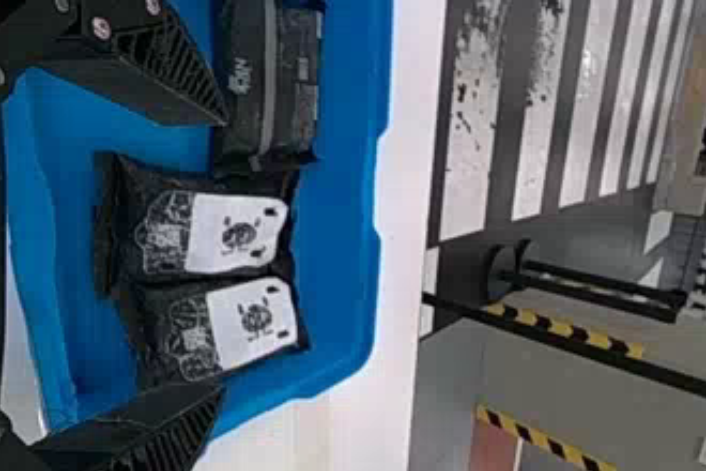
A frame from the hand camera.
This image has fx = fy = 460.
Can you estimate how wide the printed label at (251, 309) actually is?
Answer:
6.3 cm
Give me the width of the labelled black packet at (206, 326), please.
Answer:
6.4 cm
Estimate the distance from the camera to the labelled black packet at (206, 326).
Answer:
31.5 cm
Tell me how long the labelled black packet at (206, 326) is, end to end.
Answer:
11.8 cm
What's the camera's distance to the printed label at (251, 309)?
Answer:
33.7 cm
